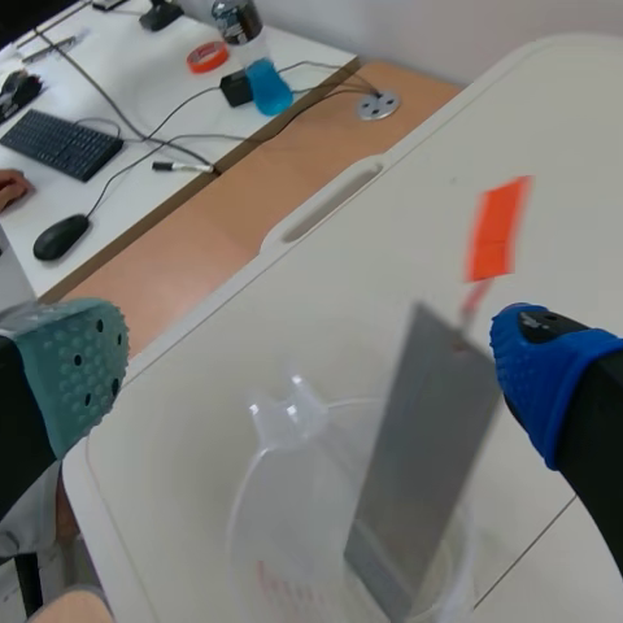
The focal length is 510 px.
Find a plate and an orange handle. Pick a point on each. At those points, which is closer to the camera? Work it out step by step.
Plate: pixel (427, 441), depth ≈ 18.2 cm
Orange handle: pixel (497, 230), depth ≈ 35.0 cm
Depths: 18.2 < 35.0
Answer: plate
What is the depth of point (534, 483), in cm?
25.3
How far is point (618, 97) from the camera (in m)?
0.388
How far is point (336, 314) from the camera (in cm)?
34.6
